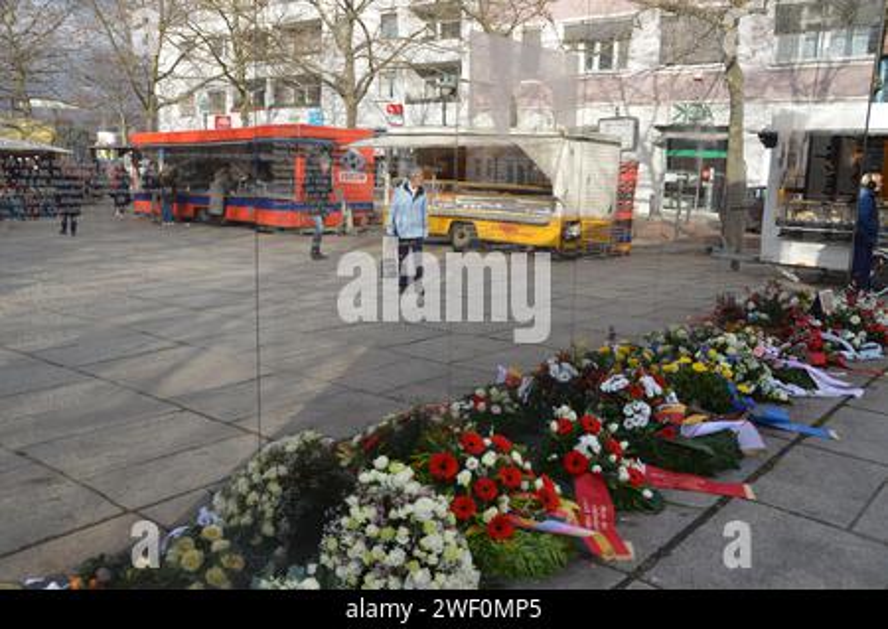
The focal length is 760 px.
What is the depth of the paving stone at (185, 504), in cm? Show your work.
Opposite edges: (140, 516), (221, 485)
Actual size ≈ 42.2 cm
Size in the image = √((221 − 140)² + (516 − 485)²) = 87 px
Depth = focal length × actual size ÷ size in the image = 760 × 42.2 ÷ 87 = 368.6 cm
